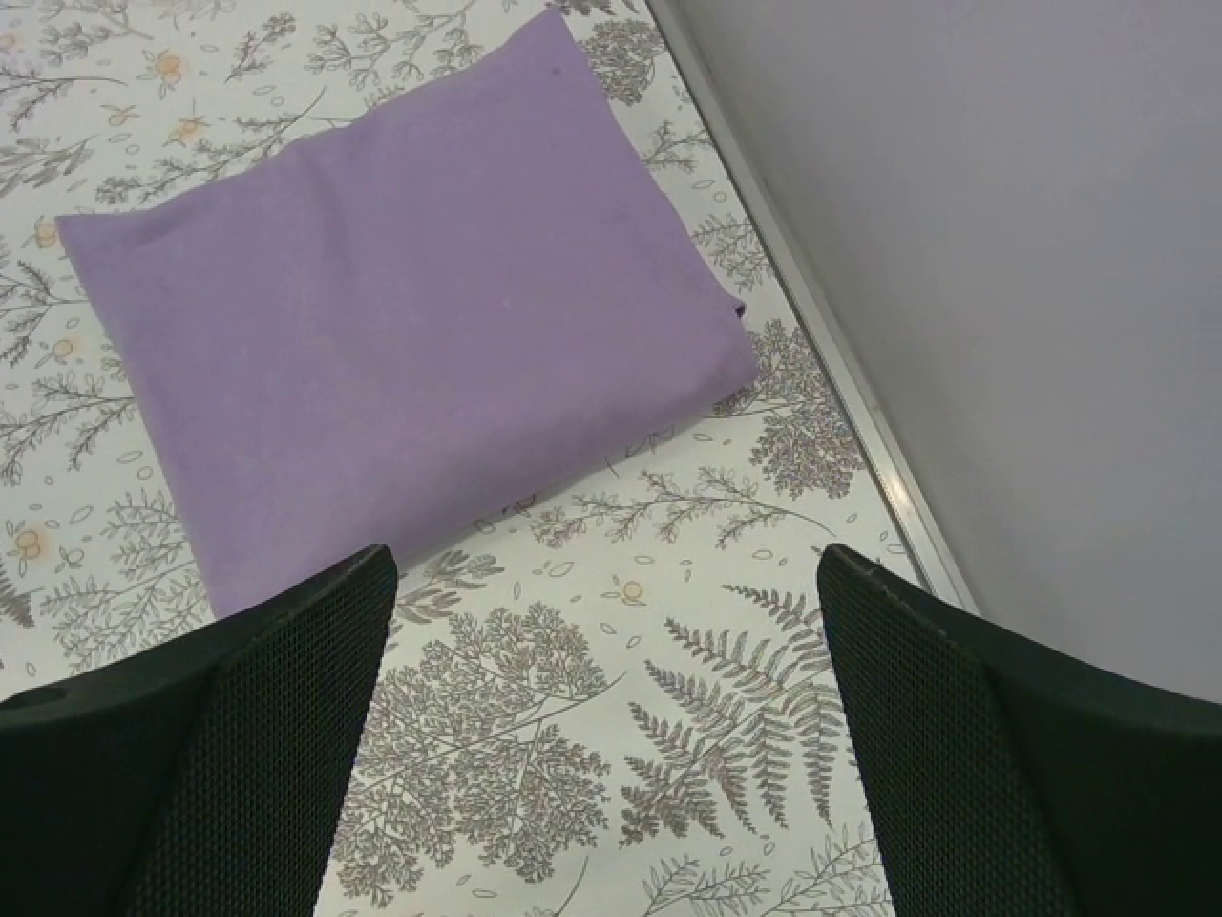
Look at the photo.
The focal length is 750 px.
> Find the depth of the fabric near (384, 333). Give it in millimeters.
approx. 329mm
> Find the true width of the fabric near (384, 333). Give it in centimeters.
approx. 25cm
